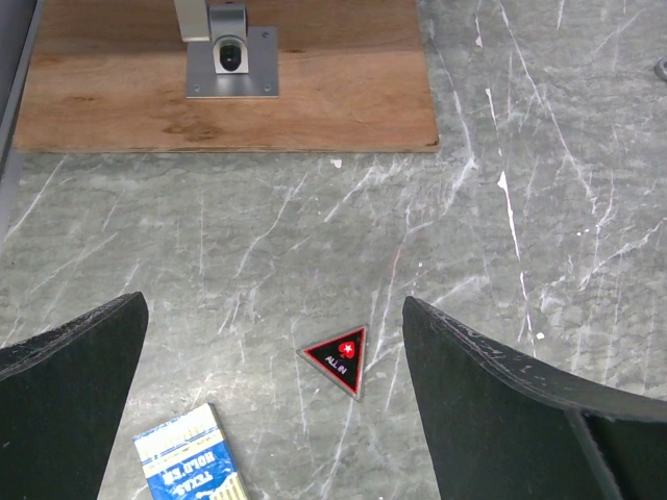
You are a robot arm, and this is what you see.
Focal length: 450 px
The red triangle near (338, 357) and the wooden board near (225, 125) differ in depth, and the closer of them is the red triangle.
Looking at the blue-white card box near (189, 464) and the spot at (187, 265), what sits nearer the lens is the blue-white card box near (189, 464).
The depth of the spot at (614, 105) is 55 cm.
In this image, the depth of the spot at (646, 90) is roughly 57 cm.
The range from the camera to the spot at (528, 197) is 49 cm.
